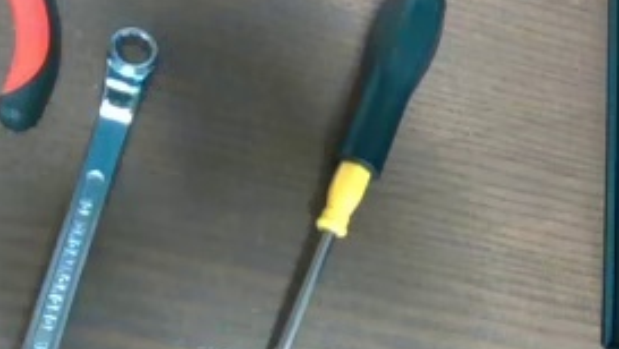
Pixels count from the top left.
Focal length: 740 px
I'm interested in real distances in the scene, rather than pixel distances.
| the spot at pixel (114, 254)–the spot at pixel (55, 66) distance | 63 mm |
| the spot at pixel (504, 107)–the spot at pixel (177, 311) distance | 145 mm |
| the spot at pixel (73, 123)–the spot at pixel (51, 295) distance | 56 mm |
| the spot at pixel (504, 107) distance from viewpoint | 283 mm |
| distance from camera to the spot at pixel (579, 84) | 296 mm |
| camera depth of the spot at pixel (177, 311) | 231 mm |
